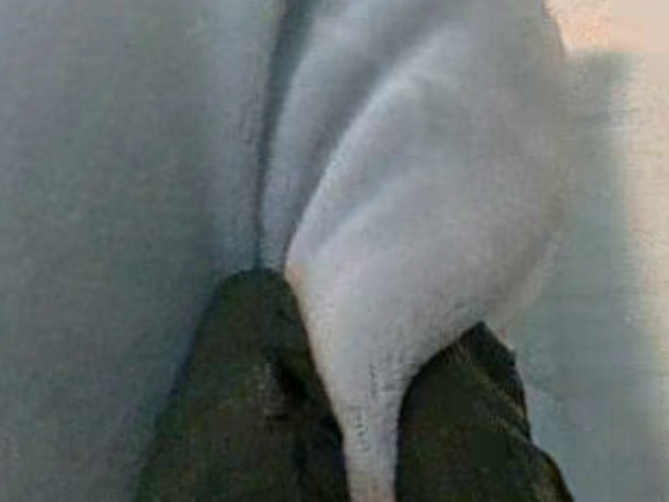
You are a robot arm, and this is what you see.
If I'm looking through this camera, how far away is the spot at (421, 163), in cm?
~9.4 cm
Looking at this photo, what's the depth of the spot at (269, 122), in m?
~0.102 m
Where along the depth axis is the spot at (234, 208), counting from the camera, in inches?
~3.8 in
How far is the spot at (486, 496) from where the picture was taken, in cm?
~6.6 cm
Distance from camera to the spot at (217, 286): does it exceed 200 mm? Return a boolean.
false
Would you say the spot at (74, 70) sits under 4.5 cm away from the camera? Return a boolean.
false
